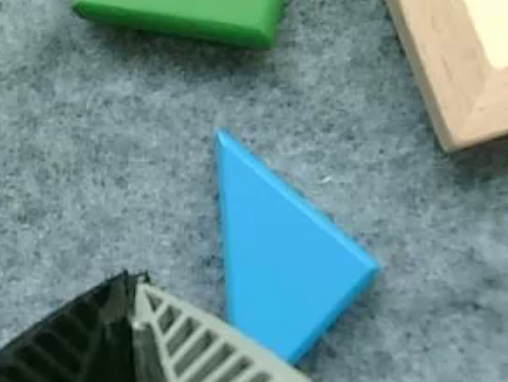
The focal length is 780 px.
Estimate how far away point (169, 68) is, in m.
0.141
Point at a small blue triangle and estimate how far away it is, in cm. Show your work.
Position in the image: (295, 270)
Opposite edges: (226, 286), (301, 197)
Size in pixels = √((301 - 226)² + (286 - 197)²) = 116 px
Real size ≈ 1.9 cm
Depth = focal length · real size / size in pixels = 780 · 1.9 / 116 = 12.8 cm
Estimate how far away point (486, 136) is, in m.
0.123
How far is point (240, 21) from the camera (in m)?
0.130
